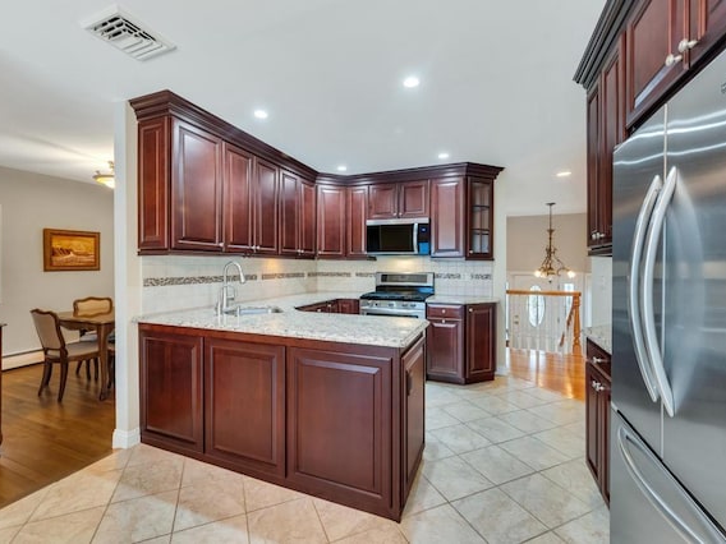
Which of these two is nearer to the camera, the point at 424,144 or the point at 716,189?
the point at 716,189

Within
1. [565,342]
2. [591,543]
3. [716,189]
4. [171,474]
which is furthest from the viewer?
[565,342]

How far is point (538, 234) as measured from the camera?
27.4 feet

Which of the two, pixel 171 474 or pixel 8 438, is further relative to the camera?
pixel 8 438

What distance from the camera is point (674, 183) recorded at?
96 centimetres

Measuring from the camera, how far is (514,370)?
453 centimetres

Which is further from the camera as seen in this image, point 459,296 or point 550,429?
point 459,296

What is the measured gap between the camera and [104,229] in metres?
5.42

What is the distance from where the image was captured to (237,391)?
7.27 feet

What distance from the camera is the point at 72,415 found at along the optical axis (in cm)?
306

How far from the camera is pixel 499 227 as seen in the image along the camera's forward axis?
4.41m

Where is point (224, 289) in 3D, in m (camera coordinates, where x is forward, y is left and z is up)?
(2.85, 1.09, -0.14)

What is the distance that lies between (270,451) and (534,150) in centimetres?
352

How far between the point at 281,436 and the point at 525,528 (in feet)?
4.37

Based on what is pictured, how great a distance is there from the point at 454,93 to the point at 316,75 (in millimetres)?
928

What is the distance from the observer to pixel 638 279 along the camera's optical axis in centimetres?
108

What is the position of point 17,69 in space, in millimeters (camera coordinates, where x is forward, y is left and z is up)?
(2181, 2102, 1231)

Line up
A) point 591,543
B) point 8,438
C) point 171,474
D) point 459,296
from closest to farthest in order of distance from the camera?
1. point 591,543
2. point 171,474
3. point 8,438
4. point 459,296

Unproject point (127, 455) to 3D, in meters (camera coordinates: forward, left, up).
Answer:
(2.43, 1.59, -1.23)

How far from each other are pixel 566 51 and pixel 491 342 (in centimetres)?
296

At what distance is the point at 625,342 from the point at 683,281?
44 cm

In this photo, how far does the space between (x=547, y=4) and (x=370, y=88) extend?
1.07 meters

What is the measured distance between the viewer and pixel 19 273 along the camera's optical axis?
4521mm
